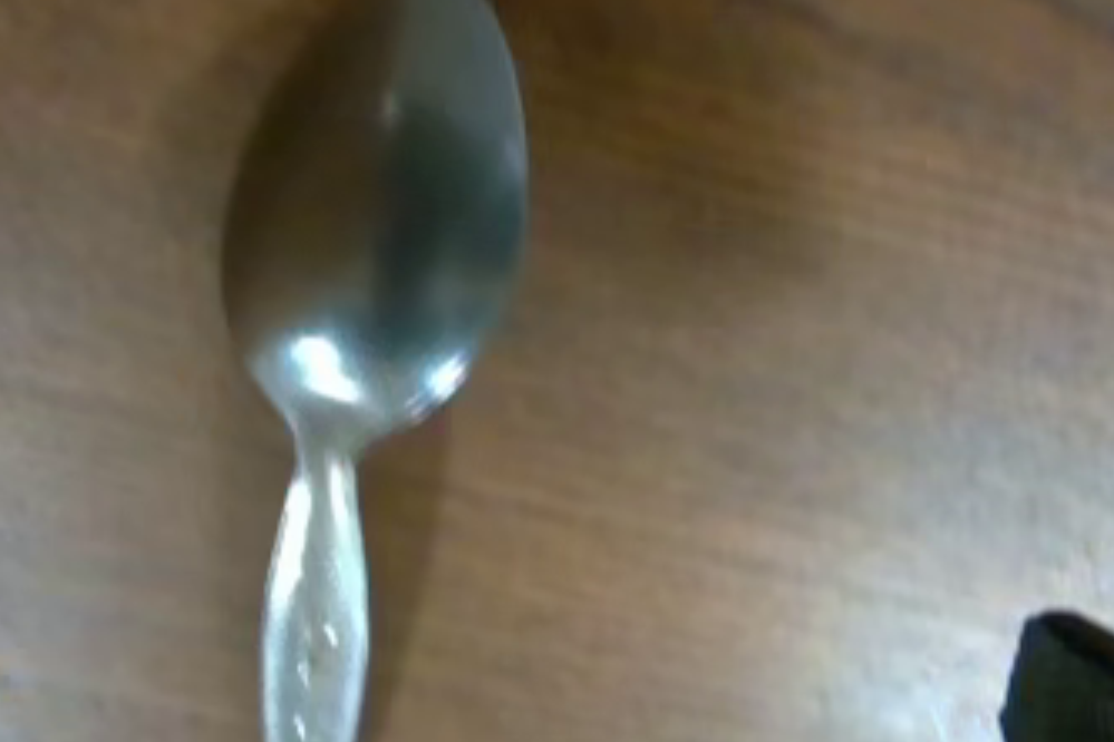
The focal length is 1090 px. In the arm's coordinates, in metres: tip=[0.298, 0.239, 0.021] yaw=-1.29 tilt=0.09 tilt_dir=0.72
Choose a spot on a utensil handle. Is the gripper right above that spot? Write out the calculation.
Utensil handle: at (316, 623)
Where the gripper would land: (504, 482)
Gap right in the picture ≈ -0.020 m
Gap up in the picture ≈ -0.013 m
Picture right, in the arm's axes = (cos(yaw), sin(yaw)) = (cos(-1.29), sin(-1.29)) = (0.277, -0.961)
Picture up, in the arm's axes = (-sin(yaw), cos(yaw)) = (0.961, 0.277)
Move = gap right × picture right + gap up × picture up = -0.020 × (0.277, -0.961) + (-0.013) × (0.961, 0.277) = (-0.018, 0.016) m
Goal = tip + move = (0.298, 0.239) + (-0.018, 0.016) = (0.280, 0.255) m
Length of the move = √((-0.018)² + 0.016²) = 0.024 m
Lined up (within 0.02 m)? 0.024 ≥ 0.02, so no
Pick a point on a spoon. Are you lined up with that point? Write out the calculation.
Spoon: at (376, 222)
Where the gripper would land: (504, 482)
Gap right in the picture ≈ -0.012 m
Gap up in the picture ≈ 0.036 m
Picture right, in the arm's axes = (cos(yaw), sin(yaw)) = (cos(-1.29), sin(-1.29)) = (0.277, -0.961)
Picture up, in the arm's axes = (-sin(yaw), cos(yaw)) = (0.961, 0.277)
Move = gap right × picture right + gap up × picture up = -0.012 × (0.277, -0.961) + 0.036 × (0.961, 0.277) = (0.031, 0.022) m
Goal = tip + move = (0.298, 0.239) + (0.031, 0.022) = (0.329, 0.261) m
Length of the move = √(0.031² + 0.022²) = 0.038 m
Lined up (within 0.02 m)? 0.038 ≥ 0.02, so no
